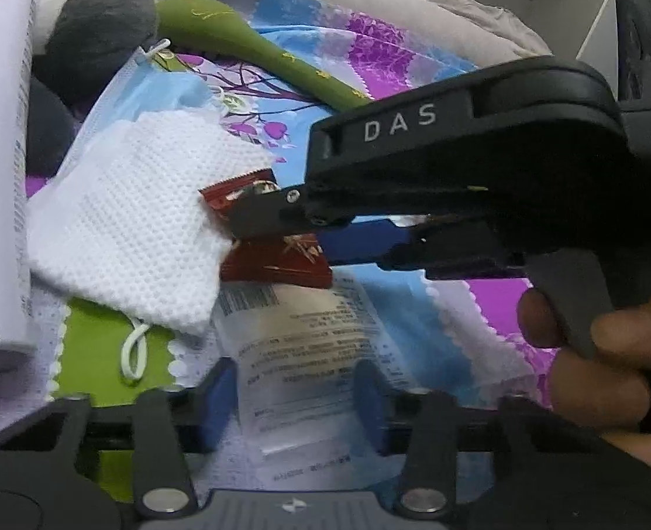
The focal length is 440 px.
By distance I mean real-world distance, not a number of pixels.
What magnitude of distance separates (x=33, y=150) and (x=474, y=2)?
1.190 metres

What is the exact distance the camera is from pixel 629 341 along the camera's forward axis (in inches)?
3.75

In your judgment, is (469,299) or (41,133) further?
(469,299)

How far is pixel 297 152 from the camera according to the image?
303 mm

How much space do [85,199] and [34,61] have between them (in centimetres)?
10.3

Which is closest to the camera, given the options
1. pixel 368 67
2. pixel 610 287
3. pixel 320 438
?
pixel 610 287

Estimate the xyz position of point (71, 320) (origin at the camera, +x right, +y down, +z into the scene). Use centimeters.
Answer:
(-10.2, 2.3, 15.5)

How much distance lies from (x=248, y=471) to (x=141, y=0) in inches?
11.58

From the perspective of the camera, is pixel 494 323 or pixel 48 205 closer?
pixel 48 205

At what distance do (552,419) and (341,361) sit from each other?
0.331ft

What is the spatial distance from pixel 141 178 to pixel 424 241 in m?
0.135

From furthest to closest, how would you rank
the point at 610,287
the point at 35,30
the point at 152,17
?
the point at 152,17 → the point at 35,30 → the point at 610,287

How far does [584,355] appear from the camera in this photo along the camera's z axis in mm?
117

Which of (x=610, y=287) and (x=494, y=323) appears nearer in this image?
(x=610, y=287)

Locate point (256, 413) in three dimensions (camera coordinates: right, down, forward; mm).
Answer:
(-25, 54, 151)

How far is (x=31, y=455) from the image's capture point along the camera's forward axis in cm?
5.9

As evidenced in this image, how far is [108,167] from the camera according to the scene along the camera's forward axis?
0.199 m

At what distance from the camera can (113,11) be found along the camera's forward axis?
21.9 cm

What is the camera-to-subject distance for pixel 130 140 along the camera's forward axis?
209mm

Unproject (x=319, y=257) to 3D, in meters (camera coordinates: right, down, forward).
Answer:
(-0.003, -0.003, 0.197)

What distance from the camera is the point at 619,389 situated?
0.102 m

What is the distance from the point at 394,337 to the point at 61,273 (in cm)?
15.0

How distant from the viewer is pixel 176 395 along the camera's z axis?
102mm
